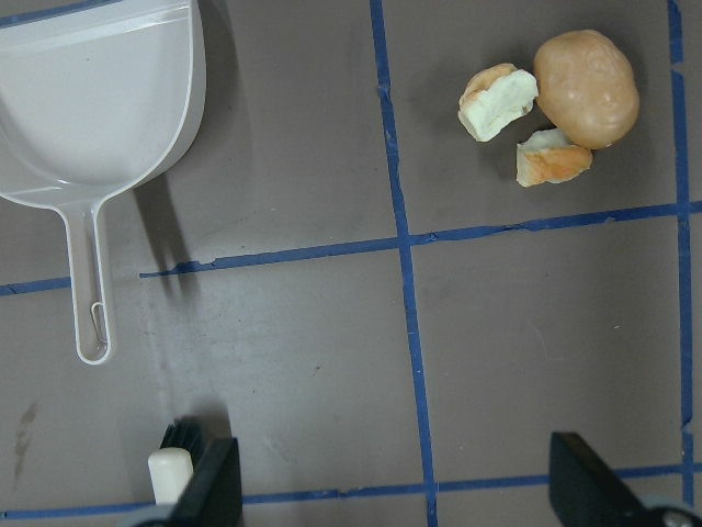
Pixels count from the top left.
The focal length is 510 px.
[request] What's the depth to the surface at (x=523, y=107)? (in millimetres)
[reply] Looking through the camera, the surface at (x=523, y=107) is about 397 mm away.
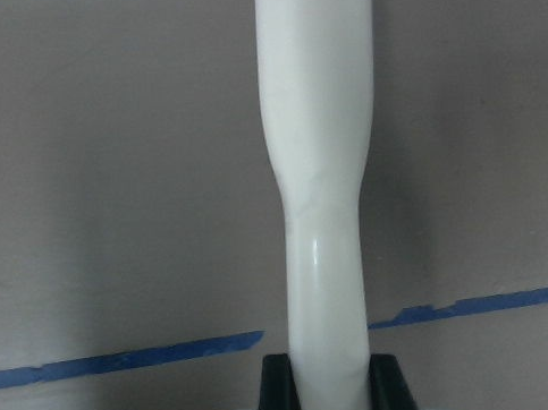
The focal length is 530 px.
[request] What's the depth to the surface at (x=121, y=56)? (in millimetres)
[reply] Looking through the camera, the surface at (x=121, y=56) is about 330 mm away.
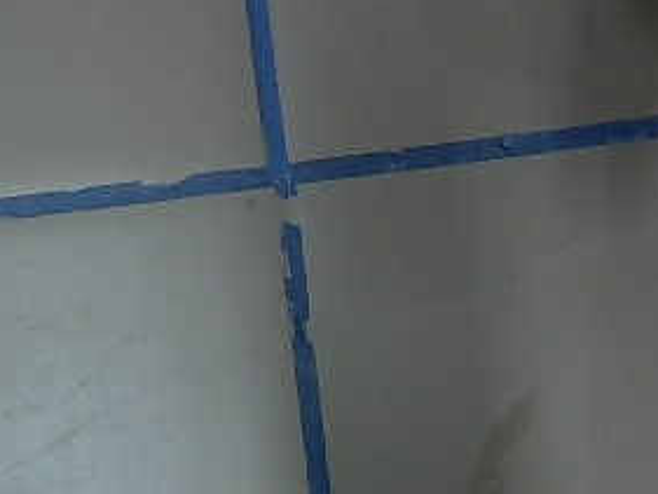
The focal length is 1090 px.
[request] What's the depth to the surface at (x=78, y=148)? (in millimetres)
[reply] Looking through the camera, the surface at (x=78, y=148) is about 483 mm away.
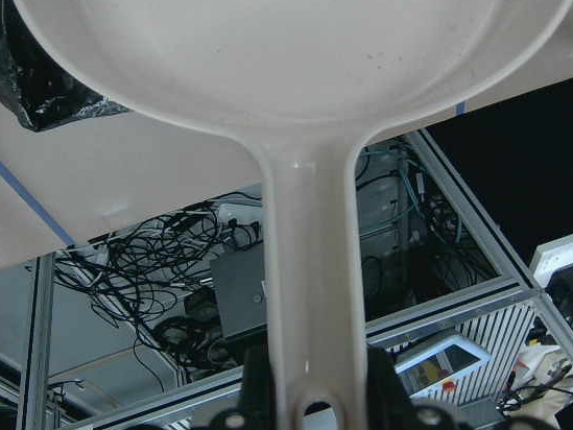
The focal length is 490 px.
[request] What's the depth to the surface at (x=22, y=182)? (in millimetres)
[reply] Looking through the camera, the surface at (x=22, y=182) is about 493 mm away.
